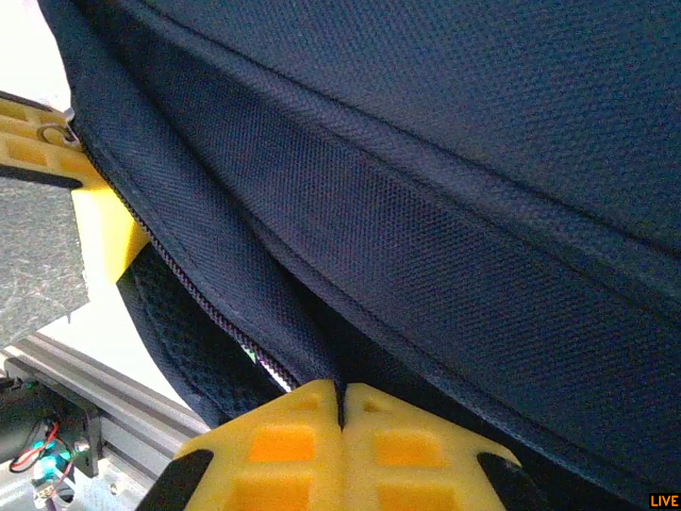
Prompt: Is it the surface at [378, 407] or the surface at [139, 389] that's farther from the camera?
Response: As for the surface at [378, 407] and the surface at [139, 389], the farther away is the surface at [139, 389].

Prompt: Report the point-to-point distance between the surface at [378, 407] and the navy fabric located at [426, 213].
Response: The distance from the surface at [378, 407] to the navy fabric located at [426, 213] is 3.8 cm.

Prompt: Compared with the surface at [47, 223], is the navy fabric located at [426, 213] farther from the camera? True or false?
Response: False.

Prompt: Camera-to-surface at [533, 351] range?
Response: Looking through the camera, the surface at [533, 351] is about 7.2 cm away.

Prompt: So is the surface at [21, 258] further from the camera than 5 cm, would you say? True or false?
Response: True.

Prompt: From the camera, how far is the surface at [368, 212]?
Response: Looking through the camera, the surface at [368, 212] is about 8.0 cm away.

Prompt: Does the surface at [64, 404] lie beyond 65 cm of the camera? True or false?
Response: False.

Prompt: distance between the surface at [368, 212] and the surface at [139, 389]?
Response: The surface at [139, 389] lies at a distance from the surface at [368, 212] of about 31.5 cm.

